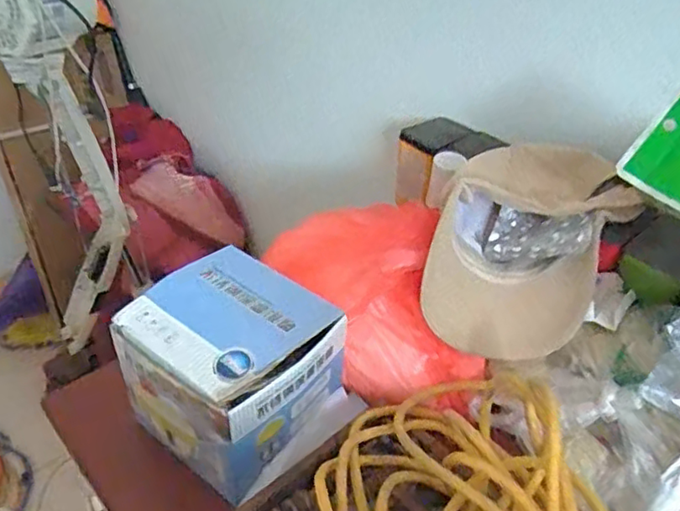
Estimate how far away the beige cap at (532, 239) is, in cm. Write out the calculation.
Edges: (441, 209), (644, 209)
True size ≈ 19.9 cm
Size in pixels = 644 - 441 = 203 px
Focal length ≈ 620 px
Depth = focal length * true size / size in pixels = 620 * 19.9 / 203 = 60.8 cm
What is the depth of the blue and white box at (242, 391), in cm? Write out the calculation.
Edges: (161, 279), (306, 446)
True size ≈ 19.5 cm
Size in pixels = sqrt((306 - 161)^2 + (446 - 279)^2) = 221 px
Depth = focal length * true size / size in pixels = 620 * 19.5 / 221 = 54.7 cm
